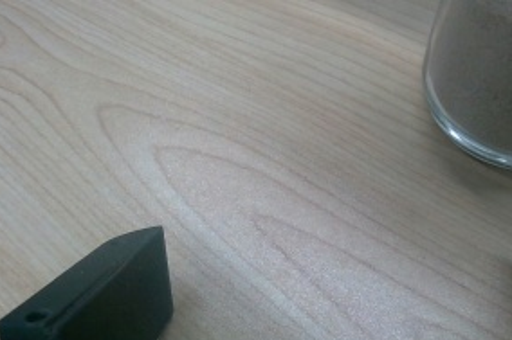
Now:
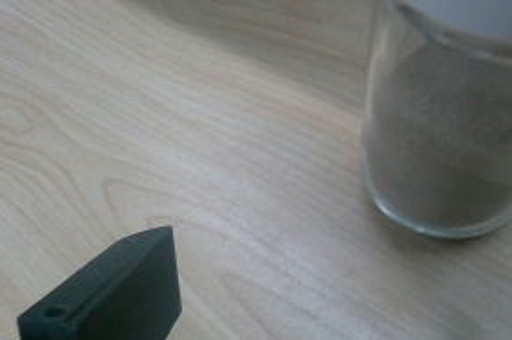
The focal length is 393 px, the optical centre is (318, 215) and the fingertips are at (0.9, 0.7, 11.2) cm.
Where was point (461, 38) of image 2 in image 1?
out of view
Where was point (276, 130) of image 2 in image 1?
[309, 51]
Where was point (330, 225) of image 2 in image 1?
[384, 159]
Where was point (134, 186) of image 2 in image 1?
[136, 111]
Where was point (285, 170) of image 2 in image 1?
[323, 95]
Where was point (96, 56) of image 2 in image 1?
out of view
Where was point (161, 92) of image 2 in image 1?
[164, 6]
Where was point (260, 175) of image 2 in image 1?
[293, 101]
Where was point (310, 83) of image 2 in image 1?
[346, 0]
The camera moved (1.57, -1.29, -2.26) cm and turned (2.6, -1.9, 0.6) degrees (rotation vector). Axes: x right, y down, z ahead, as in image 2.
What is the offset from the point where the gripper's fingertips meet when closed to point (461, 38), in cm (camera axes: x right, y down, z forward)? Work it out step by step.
Same point in image 1: out of view, so can't triangulate
Depth by eye: about 7.2 cm
Right of the camera = (x - centre x) * depth / focal length = (461 - 318) * 7.2 / 393 = 2.6 cm
Down from the camera = (y - centre y) * depth / focal length = (38 - 215) * 7.2 / 393 = -3.2 cm
From the fingertips = (right, down, depth) - fingertips = (2.6, -3.2, 7.2) - (0.9, 0.7, 11.2) = (1.7, -3.9, -4.0) cm
Between the fingers? no
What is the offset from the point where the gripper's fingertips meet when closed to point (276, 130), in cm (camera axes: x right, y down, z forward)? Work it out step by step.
Same point in image 1: (309, 51)
Lens distortion: small
Without the rotation = (309, 51) rotated by (-2.6, 1.9, -0.6) degrees = (320, 72)
Disparity in y = 72 - 130 = -58 px
Pixels from centre = 72 - 215 = -143 px
Depth = (focal length * move down - pixels from centre * move ahead) / disparity = (393 * (-1.29) - (-143) * (-2.26)) / (-58) = (-506.97 - 323.18) / (-58) = -830.15 / (-58) = 14.3 cm
Right of the camera = (x - centre x) * depth / focal length = (276 - 318) * 14.3 / 393 = -1.5 cm
Down from the camera = (y - centre y) * depth / focal length = (130 - 215) * 14.3 / 393 = -3.1 cm
From the fingertips = (right, down, depth) - fingertips = (-1.5, -3.1, 14.3) - (0.9, 0.7, 11.2) = (-2.4, -3.8, 3.1) cm
Between the fingers? no
